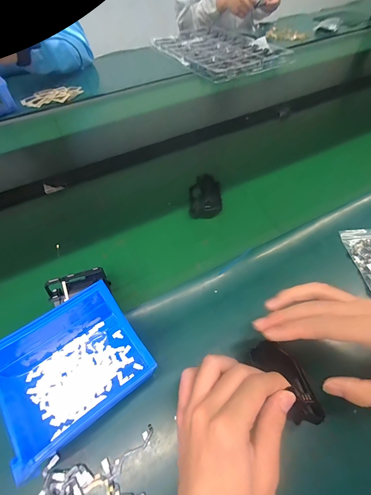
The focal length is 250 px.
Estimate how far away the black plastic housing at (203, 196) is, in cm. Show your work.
Edges: (205, 173), (205, 219)
True size ≈ 7.8 cm
Size in pixels = 219 - 173 = 46 px
Depth = focal length · true size / size in pixels = 250 · 7.8 / 46 = 42.4 cm
